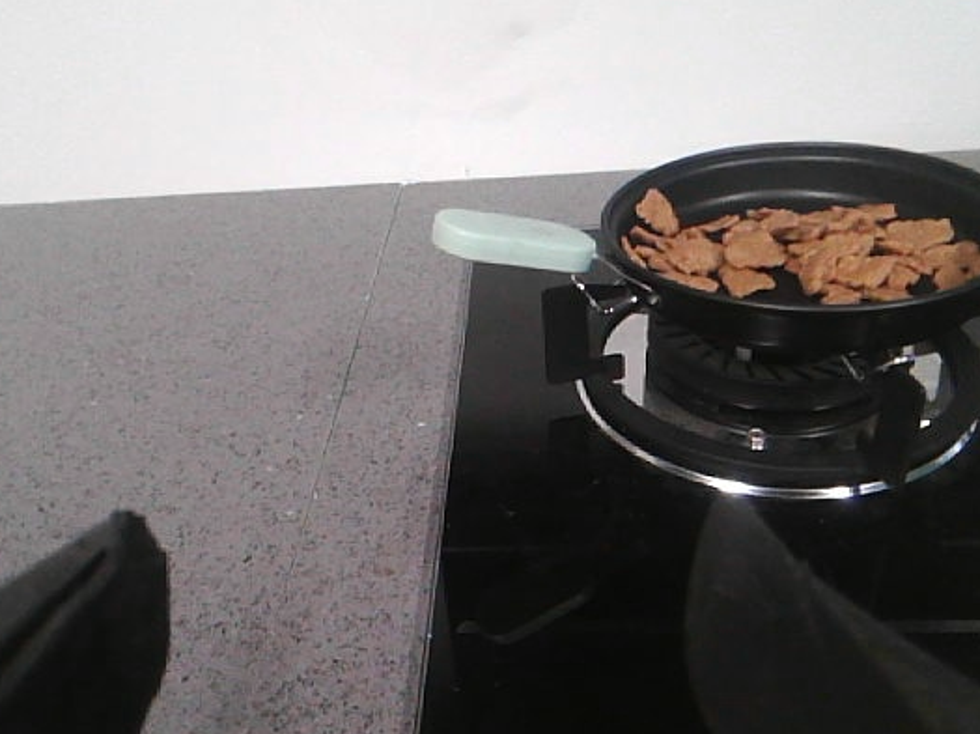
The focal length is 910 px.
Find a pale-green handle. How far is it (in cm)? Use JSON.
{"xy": [473, 236], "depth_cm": 33.1}
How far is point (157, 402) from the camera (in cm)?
47.5
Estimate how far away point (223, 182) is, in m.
0.697
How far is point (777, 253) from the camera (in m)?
0.391
